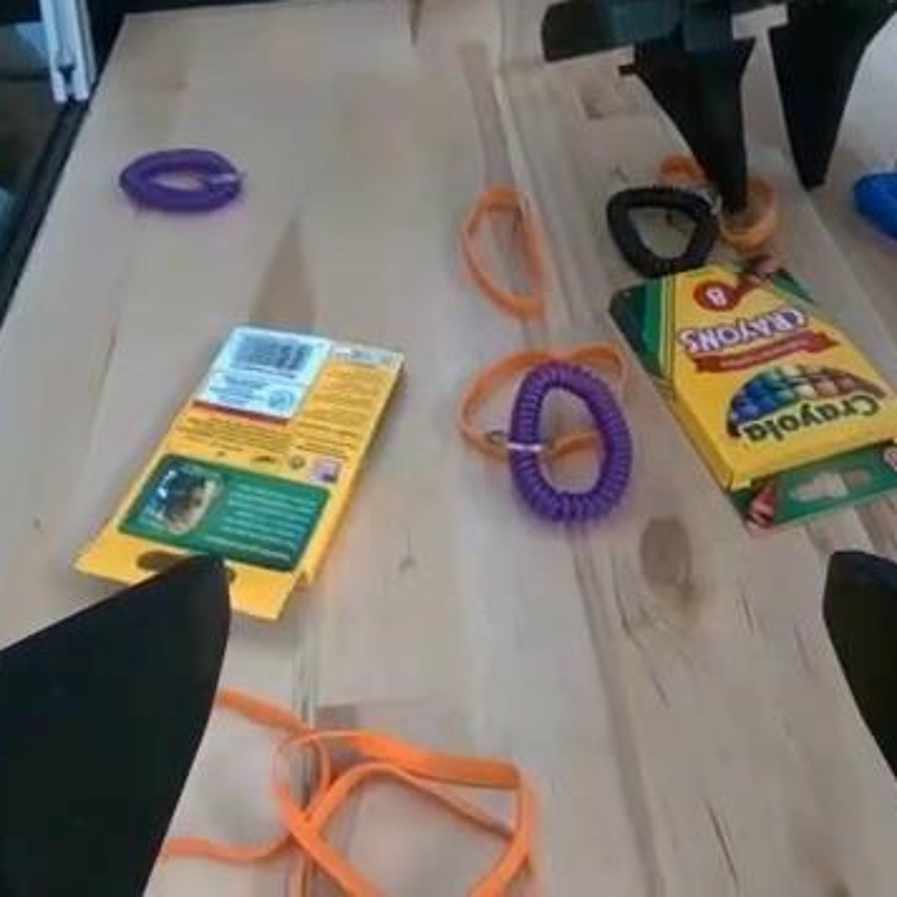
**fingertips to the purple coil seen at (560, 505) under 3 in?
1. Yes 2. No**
2. No

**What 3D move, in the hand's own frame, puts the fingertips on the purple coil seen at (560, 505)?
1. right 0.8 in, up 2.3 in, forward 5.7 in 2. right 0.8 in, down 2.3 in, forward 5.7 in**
2. right 0.8 in, down 2.3 in, forward 5.7 in

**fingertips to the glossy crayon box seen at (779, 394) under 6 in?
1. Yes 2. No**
2. No

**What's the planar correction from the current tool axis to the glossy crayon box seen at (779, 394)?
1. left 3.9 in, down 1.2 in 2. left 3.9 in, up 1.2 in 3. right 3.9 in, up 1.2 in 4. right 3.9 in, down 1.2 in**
4. right 3.9 in, down 1.2 in

